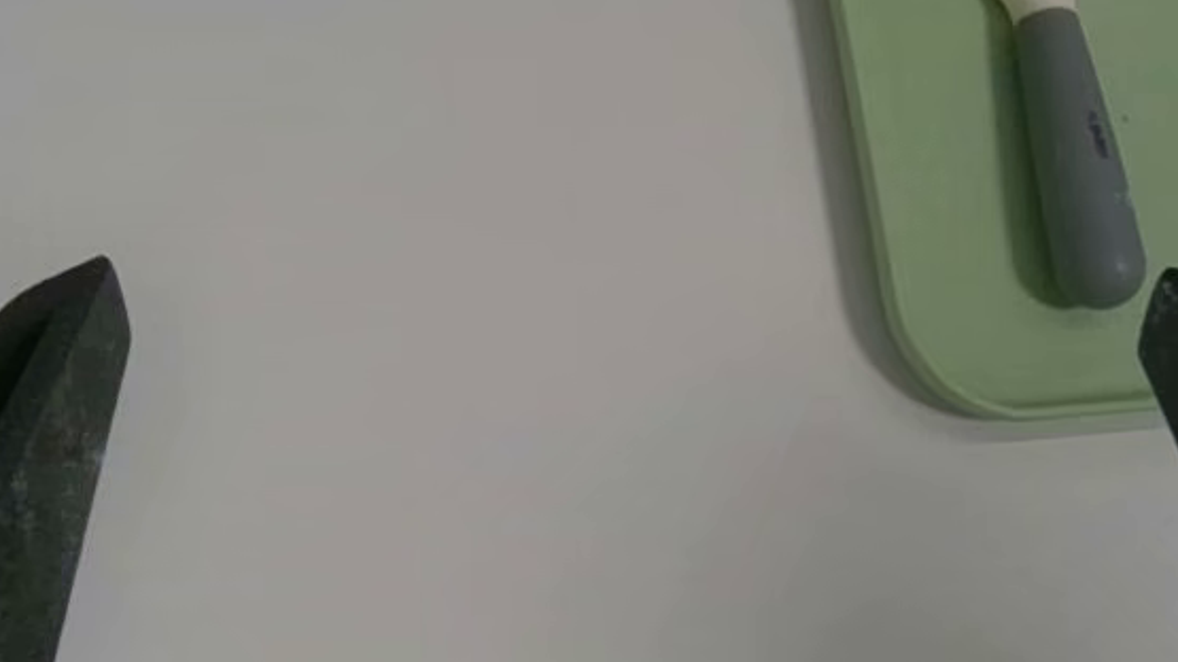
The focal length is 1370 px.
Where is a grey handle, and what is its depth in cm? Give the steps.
Position in the image: (1098, 259)
Opposite edges: (1038, 11), (1109, 306)
Size in the image = sqrt((1109 - 1038)^2 + (306 - 11)^2) = 303 px
Physical size: about 8.5 cm
Depth = focal length * physical size / size in the image = 1370 * 8.5 / 303 = 38.4 cm
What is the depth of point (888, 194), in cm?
36.9
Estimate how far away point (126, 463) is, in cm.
31.8
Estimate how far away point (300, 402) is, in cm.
32.8
